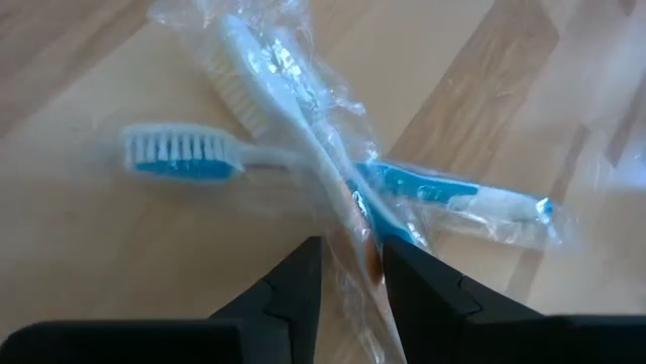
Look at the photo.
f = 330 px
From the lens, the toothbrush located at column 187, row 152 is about 9 cm away.
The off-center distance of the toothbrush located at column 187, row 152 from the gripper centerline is 5 cm left.
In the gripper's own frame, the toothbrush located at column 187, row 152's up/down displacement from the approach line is 3 cm up.
